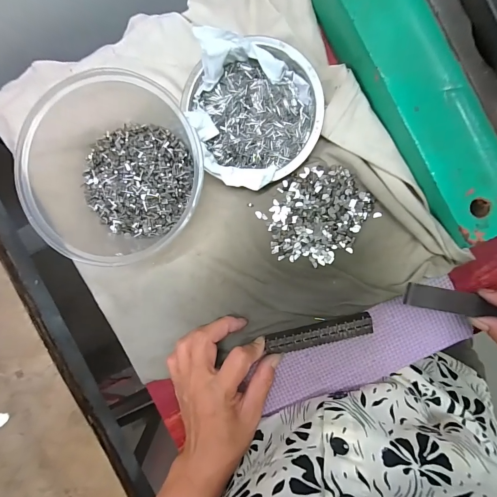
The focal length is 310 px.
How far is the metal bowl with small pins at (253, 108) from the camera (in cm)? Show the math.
Edges: (254, 36), (255, 191)
Physical size ≈ 13.5 cm
Apparent size = √((255 - 254)² + (191 - 36)²) = 155 px
Distance from the camera = focal length · physical size / apparent size = 310 · 13.5 / 155 = 27.0 cm
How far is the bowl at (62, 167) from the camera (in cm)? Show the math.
Edges: (108, 68), (108, 265)
Physical size ≈ 16.2 cm
Apparent size = 265 - 68 = 197 px
Distance from the camera = focal length · physical size / apparent size = 310 · 16.2 / 197 = 25.5 cm
